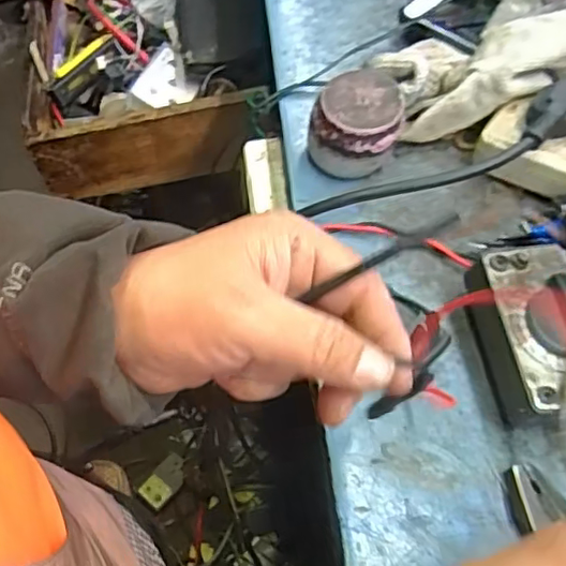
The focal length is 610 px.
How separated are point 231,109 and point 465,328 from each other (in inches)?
14.26

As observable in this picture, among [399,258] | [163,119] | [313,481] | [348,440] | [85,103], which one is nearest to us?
[348,440]

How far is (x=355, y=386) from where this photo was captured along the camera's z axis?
0.844 ft

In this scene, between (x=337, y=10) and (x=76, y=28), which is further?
(x=76, y=28)

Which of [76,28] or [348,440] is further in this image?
[76,28]

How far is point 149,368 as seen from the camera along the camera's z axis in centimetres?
26.6

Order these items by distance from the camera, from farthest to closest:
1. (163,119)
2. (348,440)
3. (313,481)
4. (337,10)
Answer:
(313,481), (163,119), (337,10), (348,440)

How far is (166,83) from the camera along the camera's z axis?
0.724m

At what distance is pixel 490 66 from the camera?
1.675 ft

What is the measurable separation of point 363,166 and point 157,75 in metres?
0.340

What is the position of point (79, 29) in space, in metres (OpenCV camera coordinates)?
(-0.262, -0.313, 0.798)

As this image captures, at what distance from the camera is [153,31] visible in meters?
0.756

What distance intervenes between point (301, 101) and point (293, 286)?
0.984 feet

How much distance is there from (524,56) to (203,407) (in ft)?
2.948

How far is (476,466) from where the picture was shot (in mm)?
387

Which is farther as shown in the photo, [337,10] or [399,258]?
[337,10]

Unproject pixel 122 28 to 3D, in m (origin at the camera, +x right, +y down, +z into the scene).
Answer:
(-0.196, -0.294, 0.760)

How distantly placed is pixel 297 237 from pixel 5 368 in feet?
0.487

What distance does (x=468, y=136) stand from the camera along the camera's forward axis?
1.742ft

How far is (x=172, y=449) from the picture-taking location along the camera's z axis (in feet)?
3.816

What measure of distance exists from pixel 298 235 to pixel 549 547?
148 millimetres

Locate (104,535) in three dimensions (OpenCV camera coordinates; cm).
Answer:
(-12.0, 17.2, 37.9)

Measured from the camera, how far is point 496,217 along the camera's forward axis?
0.493 meters
